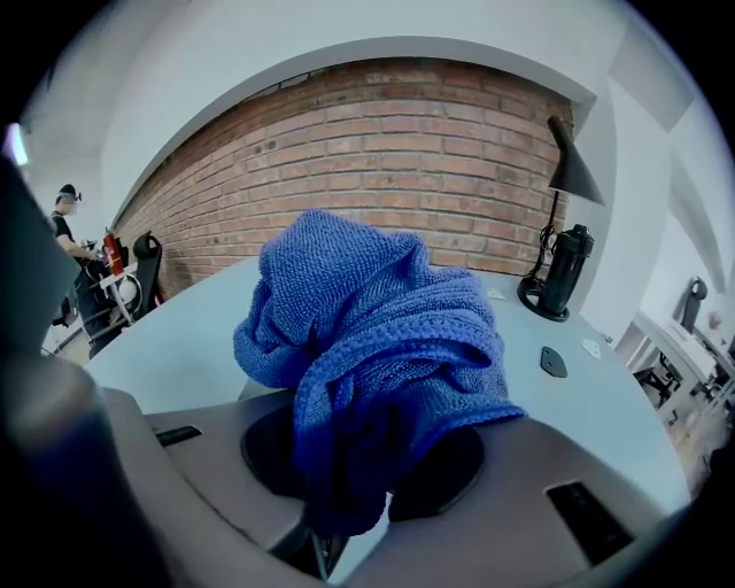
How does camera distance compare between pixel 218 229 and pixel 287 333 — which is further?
pixel 218 229

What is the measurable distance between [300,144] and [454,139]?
1.644 feet

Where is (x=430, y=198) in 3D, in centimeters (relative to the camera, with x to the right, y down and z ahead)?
(19.1, -29.2, 47.9)

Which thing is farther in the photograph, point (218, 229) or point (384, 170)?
point (218, 229)

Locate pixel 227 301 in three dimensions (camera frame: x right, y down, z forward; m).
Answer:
(-0.365, 0.022, 0.381)

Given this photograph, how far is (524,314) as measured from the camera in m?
0.32

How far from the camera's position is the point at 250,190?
0.58 metres

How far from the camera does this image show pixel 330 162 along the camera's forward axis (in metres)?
0.49

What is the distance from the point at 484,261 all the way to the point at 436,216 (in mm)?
225

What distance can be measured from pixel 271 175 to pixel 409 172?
51.1cm

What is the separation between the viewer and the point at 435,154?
16.30 inches

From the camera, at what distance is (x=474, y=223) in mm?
479

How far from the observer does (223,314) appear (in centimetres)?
33.3

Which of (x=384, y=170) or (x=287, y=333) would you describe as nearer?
(x=287, y=333)

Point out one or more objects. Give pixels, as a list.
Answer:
- blue cloth (368, 334)

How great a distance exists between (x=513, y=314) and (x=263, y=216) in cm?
90.2

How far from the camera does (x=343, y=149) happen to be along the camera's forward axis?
460 millimetres

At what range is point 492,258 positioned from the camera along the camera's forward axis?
1.684 feet
